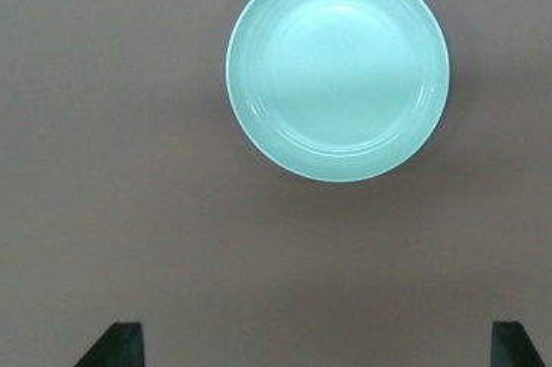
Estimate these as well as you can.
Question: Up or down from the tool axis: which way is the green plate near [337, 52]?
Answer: Up.

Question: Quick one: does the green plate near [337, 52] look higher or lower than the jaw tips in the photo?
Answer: Higher.

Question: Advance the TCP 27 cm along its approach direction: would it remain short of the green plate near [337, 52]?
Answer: Yes.

